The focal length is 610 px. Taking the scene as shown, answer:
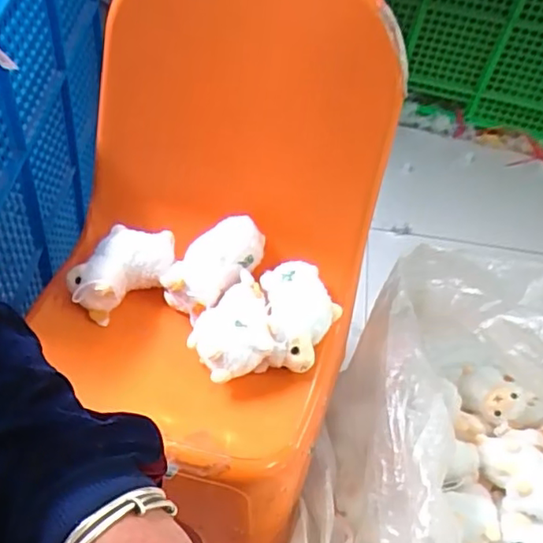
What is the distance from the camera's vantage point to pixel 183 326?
2.189 ft

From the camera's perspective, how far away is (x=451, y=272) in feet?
2.856

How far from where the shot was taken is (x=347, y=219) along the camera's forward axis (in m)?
0.753

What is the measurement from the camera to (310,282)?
65.2 centimetres

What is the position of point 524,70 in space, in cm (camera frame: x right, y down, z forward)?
(51.7, -39.1, 148.6)

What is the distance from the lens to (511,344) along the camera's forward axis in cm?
71.3

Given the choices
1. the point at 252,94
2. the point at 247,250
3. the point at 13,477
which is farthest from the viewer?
the point at 252,94

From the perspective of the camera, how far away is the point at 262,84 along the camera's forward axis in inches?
28.40

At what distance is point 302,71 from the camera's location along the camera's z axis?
683 mm

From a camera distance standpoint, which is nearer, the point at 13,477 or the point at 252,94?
the point at 13,477

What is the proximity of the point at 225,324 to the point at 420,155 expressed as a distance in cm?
102.0

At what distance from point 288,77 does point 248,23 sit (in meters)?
0.075

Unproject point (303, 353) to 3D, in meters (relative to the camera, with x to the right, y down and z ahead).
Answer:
(0.030, 0.085, 0.599)

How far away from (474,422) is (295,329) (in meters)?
0.359

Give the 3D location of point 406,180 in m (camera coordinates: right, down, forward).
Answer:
(0.275, -0.170, 1.412)

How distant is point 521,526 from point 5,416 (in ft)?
2.137

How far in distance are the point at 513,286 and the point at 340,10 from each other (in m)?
0.417

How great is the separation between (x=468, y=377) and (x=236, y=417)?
447mm

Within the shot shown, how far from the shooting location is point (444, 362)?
3.237 ft

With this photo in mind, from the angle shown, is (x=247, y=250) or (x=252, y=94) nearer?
(x=247, y=250)

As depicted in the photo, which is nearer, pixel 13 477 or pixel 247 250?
pixel 13 477

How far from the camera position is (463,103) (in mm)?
1542

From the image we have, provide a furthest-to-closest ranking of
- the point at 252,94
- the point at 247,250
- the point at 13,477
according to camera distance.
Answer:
the point at 252,94 > the point at 247,250 > the point at 13,477
